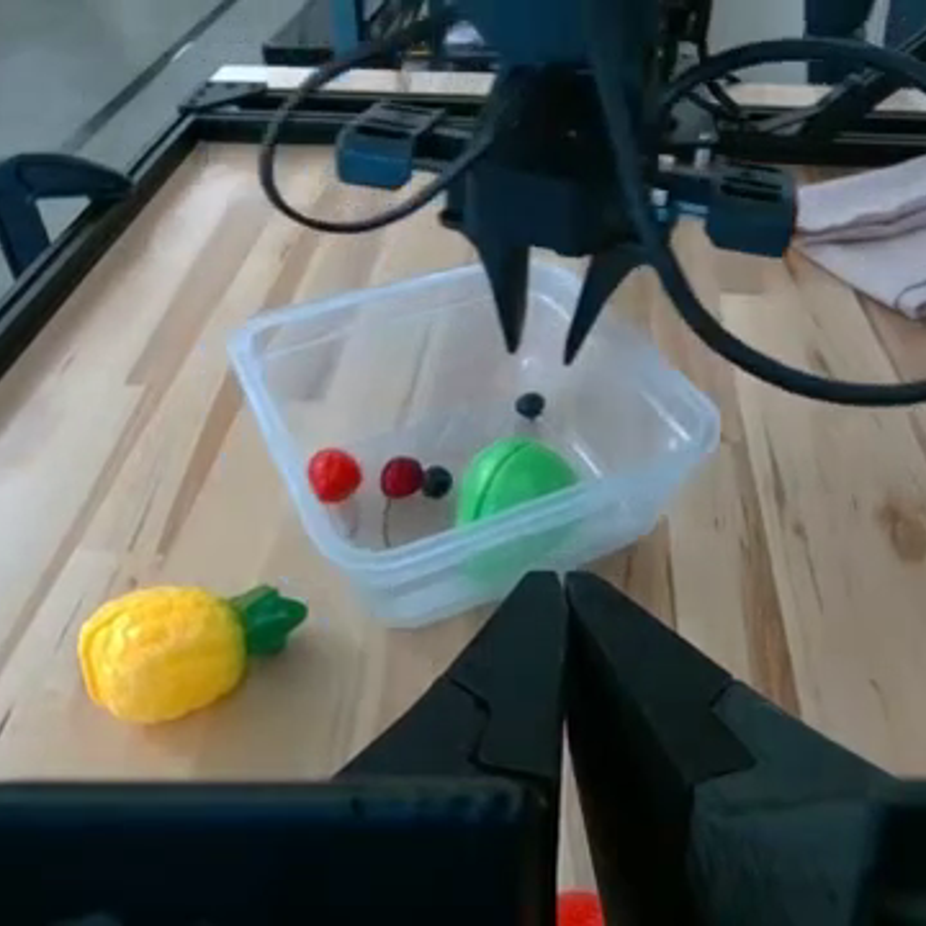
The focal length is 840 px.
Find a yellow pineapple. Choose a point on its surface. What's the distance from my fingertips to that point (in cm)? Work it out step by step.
Where the fingertips would meet: pixel (577, 617), depth ≈ 11.0 cm
Yellow pineapple: pixel (173, 652), depth ≈ 29.0 cm
Forward = object depth − fingertip depth = 29.0 − 11.0 = 18.0 cm
Right of the fingertips ≈ -12.4 cm
Down from the fingertips ≈ 4.4 cm
Straight-line distance = √(forward² + right² + down²) = √(18.0² + (-12.4)² + 4.4²) = 22.3 cm
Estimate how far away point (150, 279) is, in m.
0.538
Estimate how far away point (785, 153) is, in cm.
66.7
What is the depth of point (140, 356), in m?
0.476
